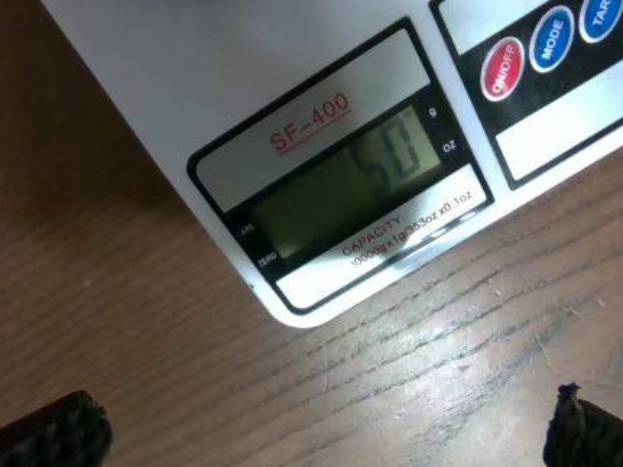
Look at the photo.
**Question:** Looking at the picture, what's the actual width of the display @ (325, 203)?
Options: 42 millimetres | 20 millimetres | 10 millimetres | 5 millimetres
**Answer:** 20 millimetres

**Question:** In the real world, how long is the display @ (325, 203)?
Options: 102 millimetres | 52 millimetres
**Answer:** 52 millimetres

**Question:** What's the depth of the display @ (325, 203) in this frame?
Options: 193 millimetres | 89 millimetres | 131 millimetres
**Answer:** 131 millimetres

